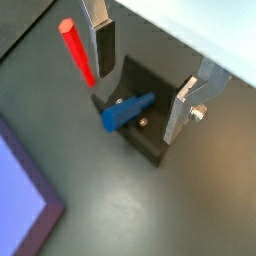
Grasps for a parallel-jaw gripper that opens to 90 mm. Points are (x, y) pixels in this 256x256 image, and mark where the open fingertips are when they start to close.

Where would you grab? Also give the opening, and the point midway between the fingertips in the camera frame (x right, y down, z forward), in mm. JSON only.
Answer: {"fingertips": [[63, 56], [87, 39]], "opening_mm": 43, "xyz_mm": [-76, -95, 242]}

